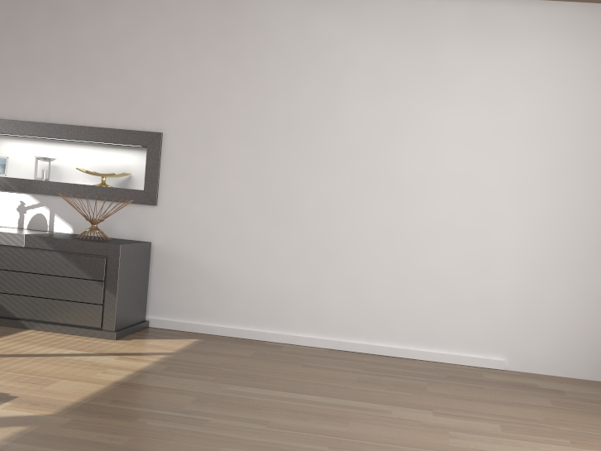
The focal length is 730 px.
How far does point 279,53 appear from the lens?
5054 mm

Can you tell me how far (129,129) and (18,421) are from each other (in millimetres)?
2726

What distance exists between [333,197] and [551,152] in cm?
146

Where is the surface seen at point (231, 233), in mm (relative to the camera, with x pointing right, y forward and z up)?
(-475, 5130, -59)

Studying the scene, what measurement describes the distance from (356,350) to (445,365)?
1.99ft

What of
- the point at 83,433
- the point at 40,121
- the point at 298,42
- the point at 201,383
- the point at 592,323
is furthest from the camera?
the point at 40,121

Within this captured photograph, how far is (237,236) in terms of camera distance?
5126 millimetres

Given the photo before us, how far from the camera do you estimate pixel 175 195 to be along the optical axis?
520cm

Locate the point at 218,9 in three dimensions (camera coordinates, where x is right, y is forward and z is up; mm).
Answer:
(-556, 5131, 1473)

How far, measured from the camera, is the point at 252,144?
5096mm

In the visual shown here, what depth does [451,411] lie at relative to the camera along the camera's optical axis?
143 inches

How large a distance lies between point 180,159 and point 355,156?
1231mm

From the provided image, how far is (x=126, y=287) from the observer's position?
15.9ft

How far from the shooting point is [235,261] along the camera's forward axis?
5.13 m

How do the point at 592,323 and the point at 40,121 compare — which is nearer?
the point at 592,323

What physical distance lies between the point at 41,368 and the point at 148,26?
2.55 meters

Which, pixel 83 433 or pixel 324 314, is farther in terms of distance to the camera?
pixel 324 314

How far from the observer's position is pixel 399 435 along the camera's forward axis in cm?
317

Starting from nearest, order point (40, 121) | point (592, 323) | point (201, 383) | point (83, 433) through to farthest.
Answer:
1. point (83, 433)
2. point (201, 383)
3. point (592, 323)
4. point (40, 121)

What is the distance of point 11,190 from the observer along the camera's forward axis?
213 inches

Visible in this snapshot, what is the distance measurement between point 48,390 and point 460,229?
2.74 m

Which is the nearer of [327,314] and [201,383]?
[201,383]

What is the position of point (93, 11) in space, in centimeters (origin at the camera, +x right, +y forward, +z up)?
(-145, 530, 149)
